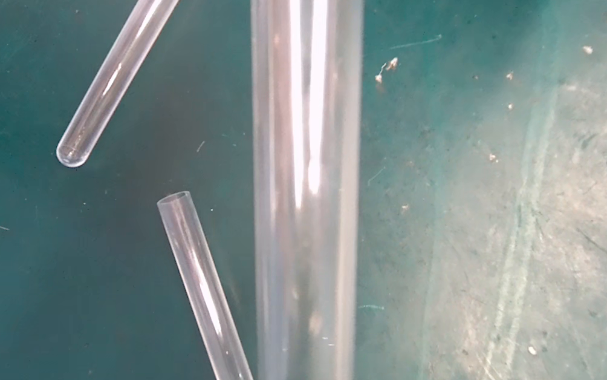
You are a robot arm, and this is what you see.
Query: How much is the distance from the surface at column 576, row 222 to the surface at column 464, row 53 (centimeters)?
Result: Approximately 7.8 centimeters.
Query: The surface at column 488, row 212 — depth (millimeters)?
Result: Approximately 168 millimeters.
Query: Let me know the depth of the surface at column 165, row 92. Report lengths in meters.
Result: Approximately 0.190 meters.
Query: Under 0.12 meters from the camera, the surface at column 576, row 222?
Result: No.
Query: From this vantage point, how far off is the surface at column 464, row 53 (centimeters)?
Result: Approximately 17.0 centimeters.
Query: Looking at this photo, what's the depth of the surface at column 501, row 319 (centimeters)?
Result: Approximately 16.7 centimeters.
